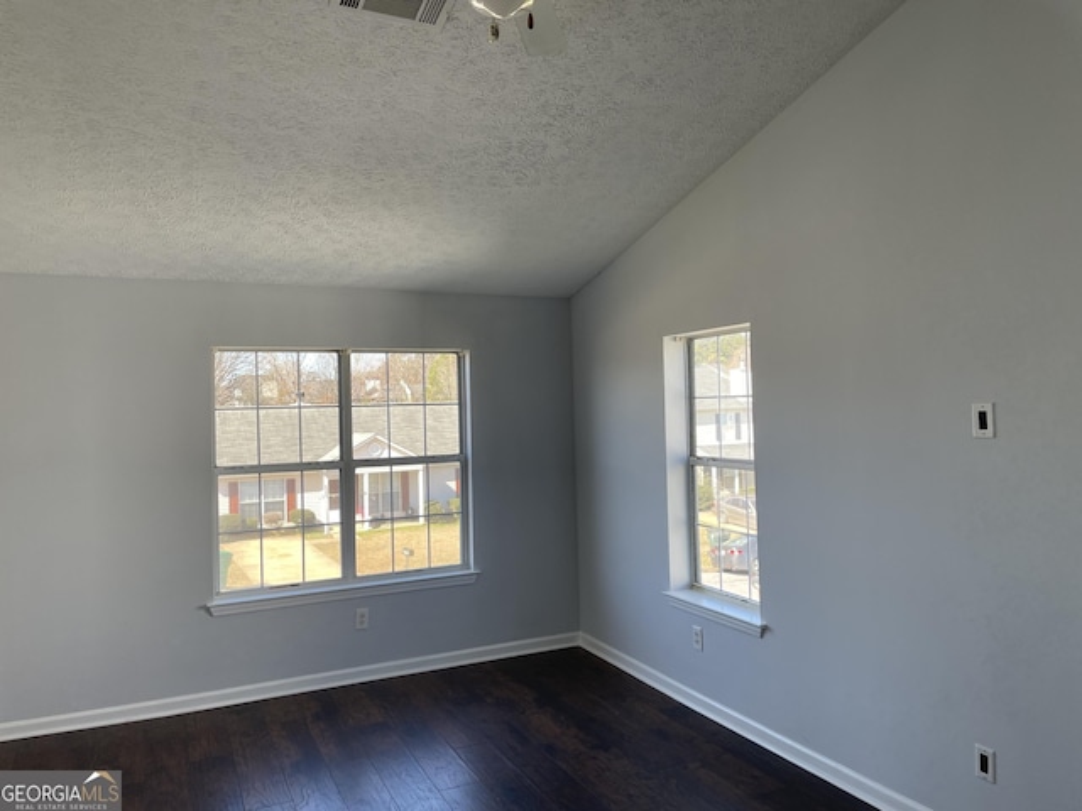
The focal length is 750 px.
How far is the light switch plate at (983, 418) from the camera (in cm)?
246.1
